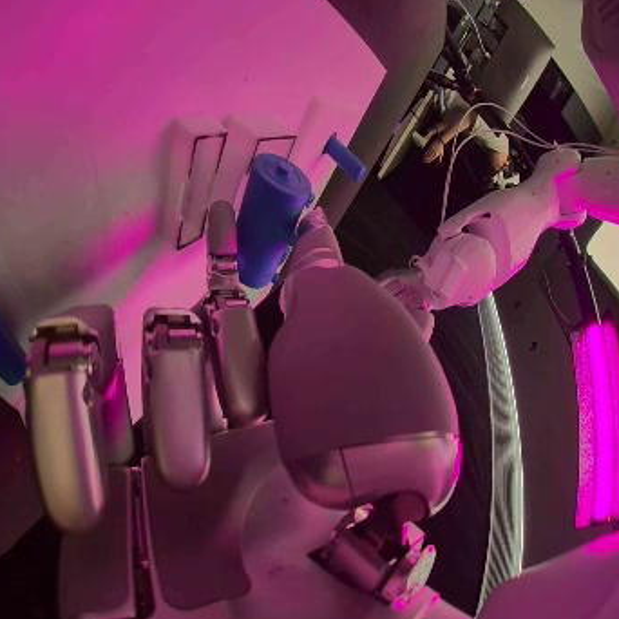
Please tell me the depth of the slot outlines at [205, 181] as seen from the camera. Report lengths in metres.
0.101 metres
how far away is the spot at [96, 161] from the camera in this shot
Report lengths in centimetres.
5.6 centimetres
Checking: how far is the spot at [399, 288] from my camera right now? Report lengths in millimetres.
356 millimetres
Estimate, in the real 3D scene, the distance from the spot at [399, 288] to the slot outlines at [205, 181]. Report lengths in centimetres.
31.5 centimetres
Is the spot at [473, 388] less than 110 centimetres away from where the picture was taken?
no
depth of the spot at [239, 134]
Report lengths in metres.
0.100 metres
